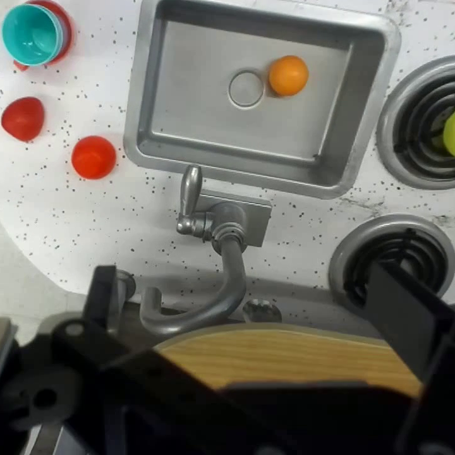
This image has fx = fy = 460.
Seen from the camera, the grey faucet seen at (231, 272) lies at a depth of 40.4 cm.
The width of the orange ball seen at (287, 74) is 4.1 cm.
